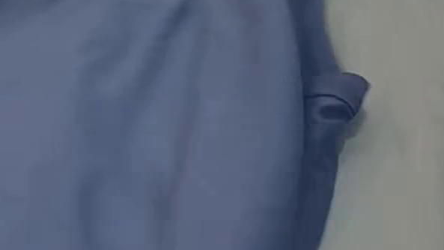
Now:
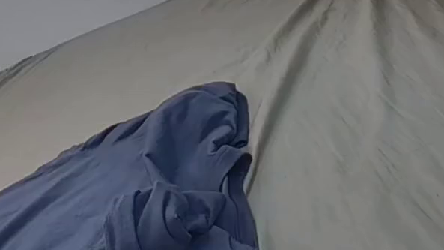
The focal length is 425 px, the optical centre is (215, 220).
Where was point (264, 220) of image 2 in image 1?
[340, 1]
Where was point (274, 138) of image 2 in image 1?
out of view
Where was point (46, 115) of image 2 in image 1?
out of view
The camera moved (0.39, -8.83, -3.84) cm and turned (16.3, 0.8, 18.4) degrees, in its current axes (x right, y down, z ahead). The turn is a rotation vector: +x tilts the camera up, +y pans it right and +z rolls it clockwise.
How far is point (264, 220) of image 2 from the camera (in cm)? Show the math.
Same point in image 1: (340, 1)
Lens distortion: too large to triangulate
Estimated depth ≈ 32.6 cm
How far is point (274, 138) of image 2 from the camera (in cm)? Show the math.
Same point in image 1: out of view, so can't triangulate
Estimated depth ≈ 40.9 cm
